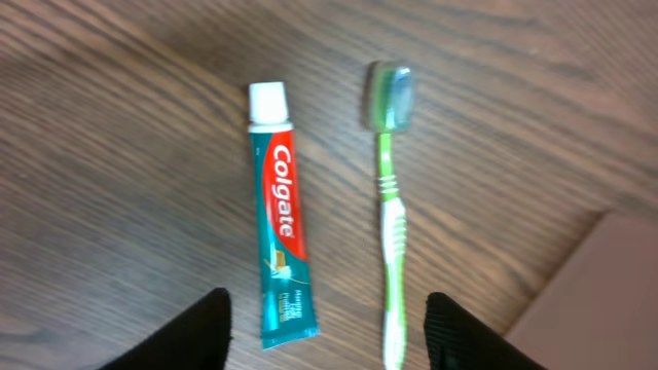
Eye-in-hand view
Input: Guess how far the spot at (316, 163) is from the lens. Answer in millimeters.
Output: Roughly 184 millimeters
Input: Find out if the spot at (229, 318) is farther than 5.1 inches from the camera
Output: Nope
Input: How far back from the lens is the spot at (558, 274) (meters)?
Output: Roughly 0.227 meters
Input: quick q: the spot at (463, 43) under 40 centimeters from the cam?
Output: Yep
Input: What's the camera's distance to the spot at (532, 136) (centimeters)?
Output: Roughly 20.2 centimeters
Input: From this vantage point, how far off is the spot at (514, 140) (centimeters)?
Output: Roughly 20.1 centimeters
